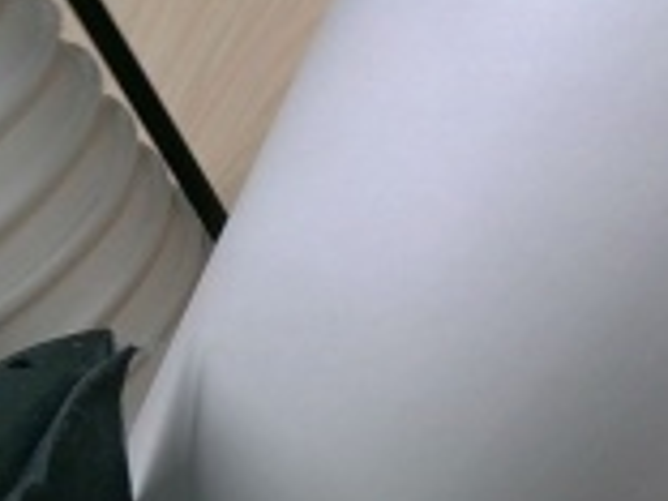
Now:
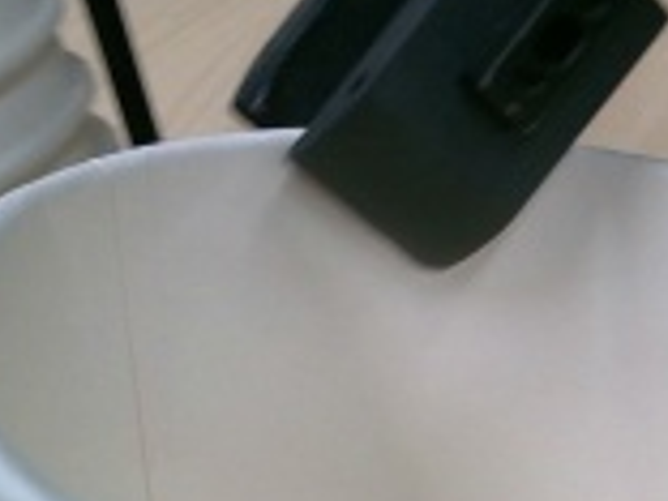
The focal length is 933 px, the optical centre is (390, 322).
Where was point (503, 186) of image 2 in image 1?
moved
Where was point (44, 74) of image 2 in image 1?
[14, 10]
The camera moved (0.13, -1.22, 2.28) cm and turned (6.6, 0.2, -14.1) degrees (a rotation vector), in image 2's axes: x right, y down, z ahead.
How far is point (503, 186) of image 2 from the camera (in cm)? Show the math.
Match in image 1: it moved, so can't triangulate
Depth ≈ 10.5 cm
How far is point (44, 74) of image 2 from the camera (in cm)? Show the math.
Match in image 1: (14, 10)
Lens distortion: small
Corrected for the turn = (14, 10) rotated by (-6.6, -0.2, 14.1) degrees = (95, 46)
Disparity in x = 95 - 44 = 51 px
Pixels from centre = 95 - 390 = -295 px
Depth = (focal length · move right - pixels from centre · move ahead) / disparity = (933 · 0.13 - (-295) · 2.28) / 51 = (121.29 - (-672.6)) / 51 = 793.89 / 51 = 15.6 cm
